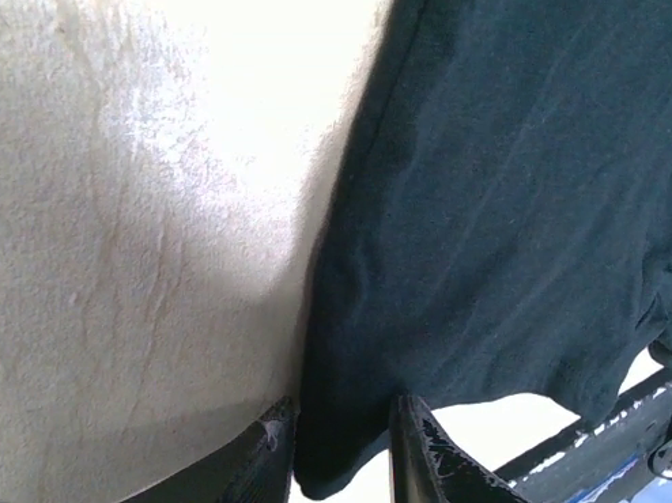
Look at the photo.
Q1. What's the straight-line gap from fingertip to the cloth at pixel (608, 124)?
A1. I'd put it at 10.9 centimeters.

